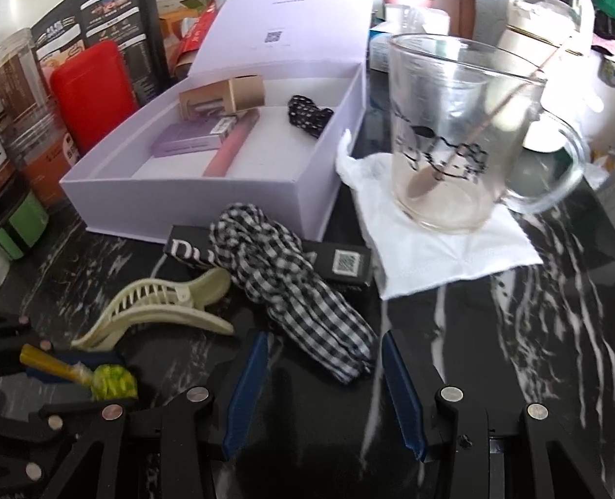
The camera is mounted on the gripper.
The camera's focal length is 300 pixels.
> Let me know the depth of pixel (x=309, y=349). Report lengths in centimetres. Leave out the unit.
12.0
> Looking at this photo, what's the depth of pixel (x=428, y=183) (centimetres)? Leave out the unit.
14.9
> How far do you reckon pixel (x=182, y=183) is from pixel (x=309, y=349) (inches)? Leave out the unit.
4.2
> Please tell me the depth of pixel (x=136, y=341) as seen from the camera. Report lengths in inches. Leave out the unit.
6.0
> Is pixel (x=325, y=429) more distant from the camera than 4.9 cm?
Yes
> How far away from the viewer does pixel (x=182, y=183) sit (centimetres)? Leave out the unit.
14.8
